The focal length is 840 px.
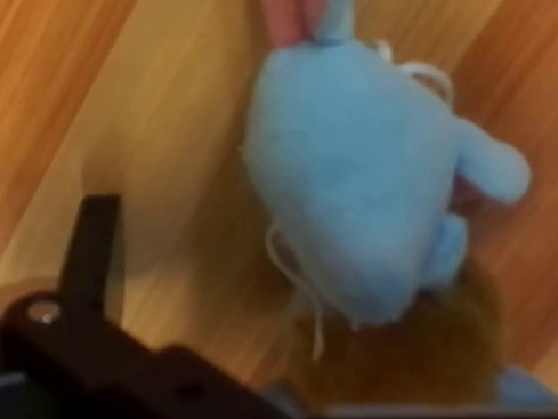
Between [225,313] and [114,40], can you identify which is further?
[225,313]

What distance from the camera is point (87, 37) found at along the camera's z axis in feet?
0.458

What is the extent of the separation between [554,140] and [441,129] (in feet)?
0.154

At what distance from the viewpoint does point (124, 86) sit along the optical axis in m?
0.145

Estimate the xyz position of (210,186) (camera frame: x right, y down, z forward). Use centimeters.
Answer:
(-1.3, -0.4, 15.9)

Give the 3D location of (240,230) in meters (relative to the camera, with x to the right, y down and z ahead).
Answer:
(-0.008, 0.004, 0.165)

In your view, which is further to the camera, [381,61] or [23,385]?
[381,61]

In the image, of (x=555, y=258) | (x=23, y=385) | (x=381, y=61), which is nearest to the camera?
(x=23, y=385)

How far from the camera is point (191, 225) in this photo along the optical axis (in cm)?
16.3

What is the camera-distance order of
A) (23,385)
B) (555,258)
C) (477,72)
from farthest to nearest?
(555,258)
(477,72)
(23,385)

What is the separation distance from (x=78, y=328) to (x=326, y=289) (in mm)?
39

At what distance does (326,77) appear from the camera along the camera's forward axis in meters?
0.128

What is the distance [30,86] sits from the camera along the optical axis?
0.465 ft

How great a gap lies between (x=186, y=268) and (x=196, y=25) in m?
0.050

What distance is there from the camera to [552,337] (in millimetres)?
196

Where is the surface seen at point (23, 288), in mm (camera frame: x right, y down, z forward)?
(-49, 15, 160)

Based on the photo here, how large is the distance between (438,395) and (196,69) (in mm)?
68

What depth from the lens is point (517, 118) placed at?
16.6cm

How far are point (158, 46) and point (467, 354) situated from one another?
2.88 inches

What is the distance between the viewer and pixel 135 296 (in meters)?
0.168

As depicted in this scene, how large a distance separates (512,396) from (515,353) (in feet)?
0.172

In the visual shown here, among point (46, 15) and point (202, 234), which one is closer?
point (46, 15)

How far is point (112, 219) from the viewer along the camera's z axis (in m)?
0.141
